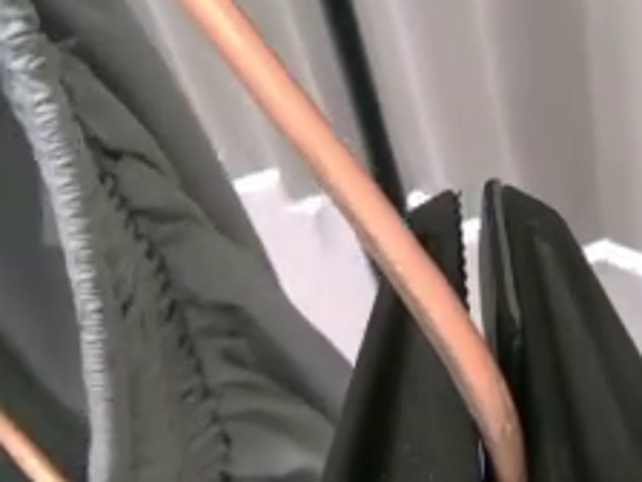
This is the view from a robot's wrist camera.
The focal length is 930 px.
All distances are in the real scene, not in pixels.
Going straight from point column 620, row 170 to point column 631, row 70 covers 20.0 centimeters.
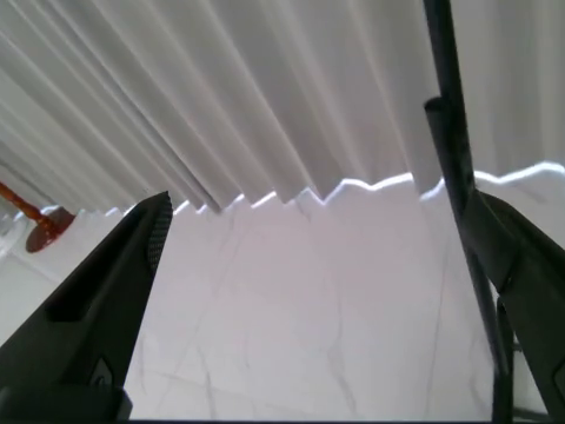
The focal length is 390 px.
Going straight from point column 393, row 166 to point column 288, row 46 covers 54.9 centimeters.
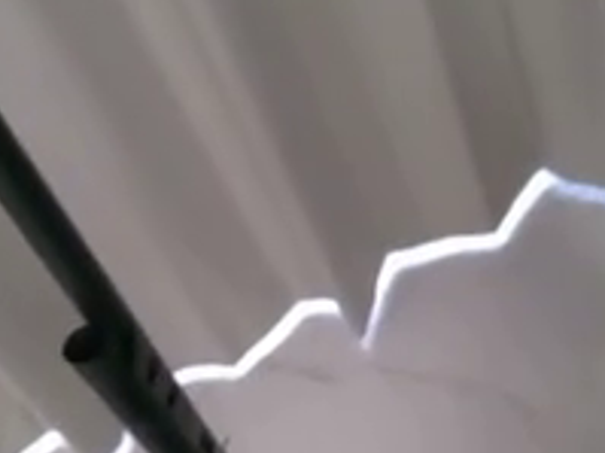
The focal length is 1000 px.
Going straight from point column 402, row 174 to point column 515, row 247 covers 23.6 centimeters.
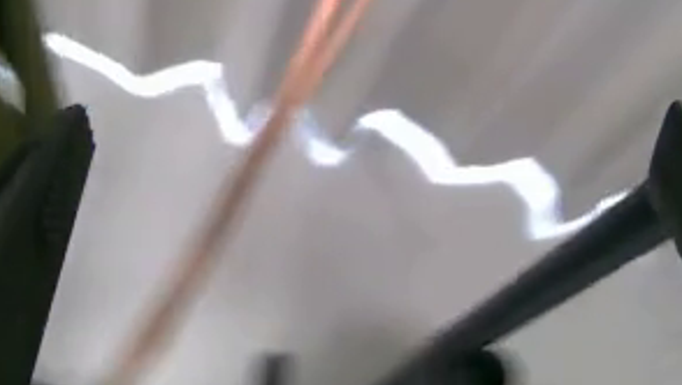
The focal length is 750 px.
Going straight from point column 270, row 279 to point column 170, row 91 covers 37.8 centimeters.
